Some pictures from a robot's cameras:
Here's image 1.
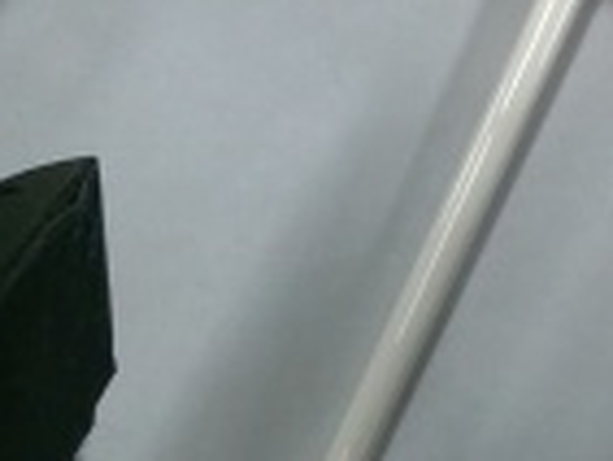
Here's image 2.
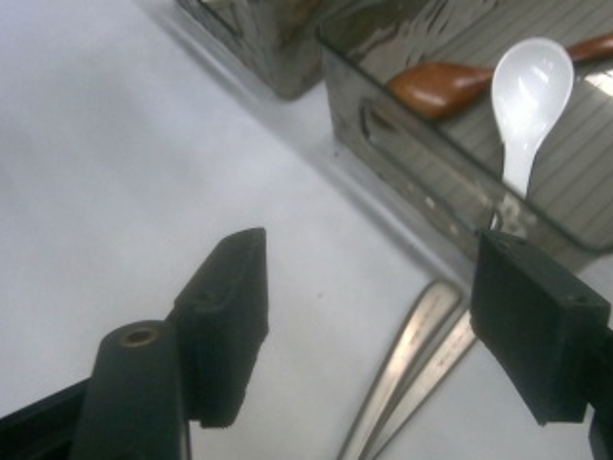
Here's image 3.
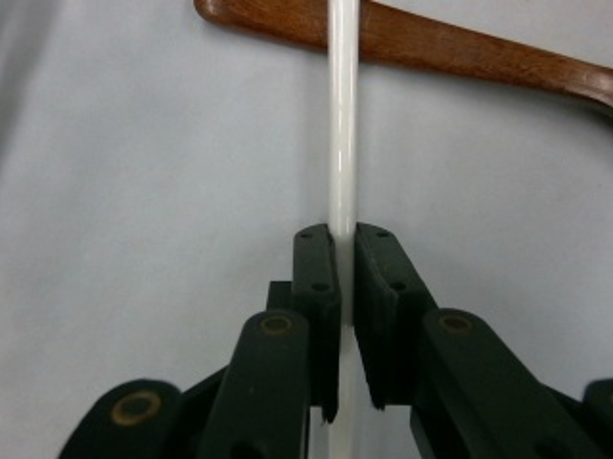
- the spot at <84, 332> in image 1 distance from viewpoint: 91 millimeters
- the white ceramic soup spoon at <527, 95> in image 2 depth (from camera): 224 millimeters
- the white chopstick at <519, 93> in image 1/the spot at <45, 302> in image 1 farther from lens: the white chopstick at <519, 93> in image 1
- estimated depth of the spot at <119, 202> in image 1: 153 millimeters
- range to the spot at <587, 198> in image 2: 212 millimeters
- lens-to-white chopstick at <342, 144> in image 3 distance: 106 millimeters
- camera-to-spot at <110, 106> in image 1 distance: 153 millimeters
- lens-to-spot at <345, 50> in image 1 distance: 151 millimeters
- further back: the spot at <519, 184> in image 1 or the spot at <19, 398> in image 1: the spot at <519, 184> in image 1
